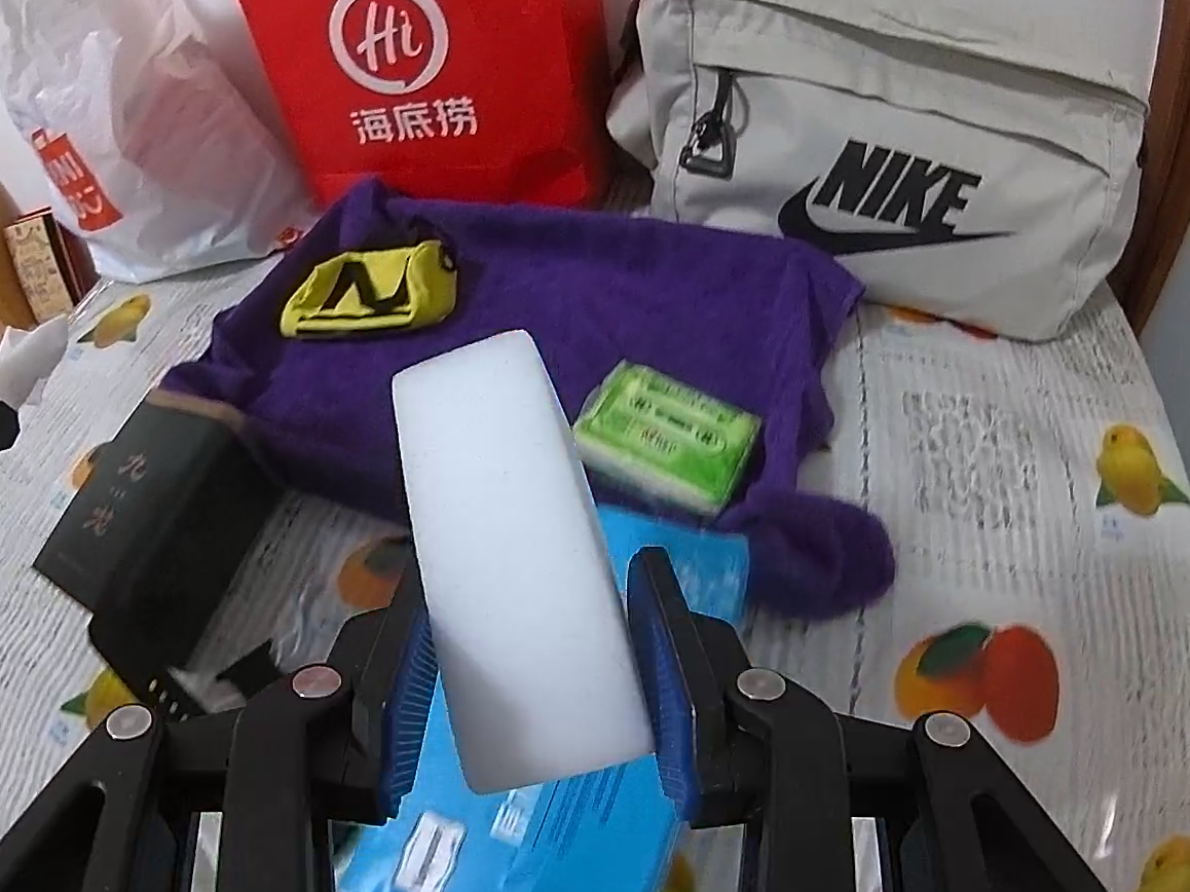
(1) How far does the yellow-black pouch lie from the point of view of this shot?
Solution: 15.3 inches
(2) farther from camera: the grey Nike bag or the white sponge block?
Solution: the grey Nike bag
(3) the white sponge block how wide
Solution: 1.2 inches
